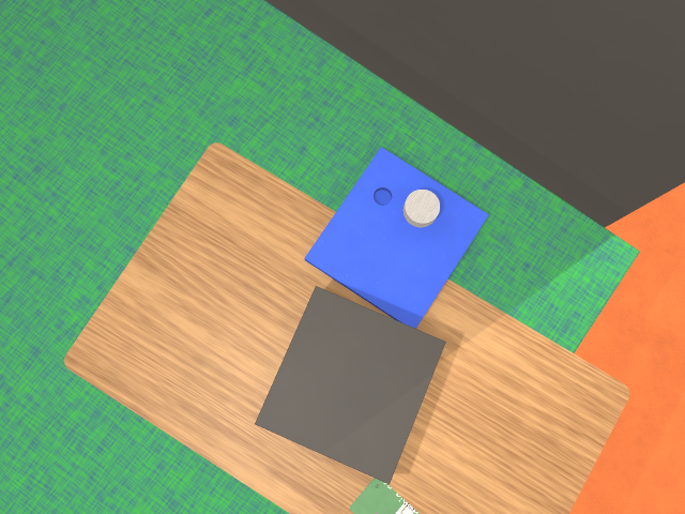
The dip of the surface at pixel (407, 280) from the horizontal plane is 0 deg.
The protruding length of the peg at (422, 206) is 0.02 m.
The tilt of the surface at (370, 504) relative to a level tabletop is 0 deg.
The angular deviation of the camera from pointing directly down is 11 deg.
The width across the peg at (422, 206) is 0.05 m.
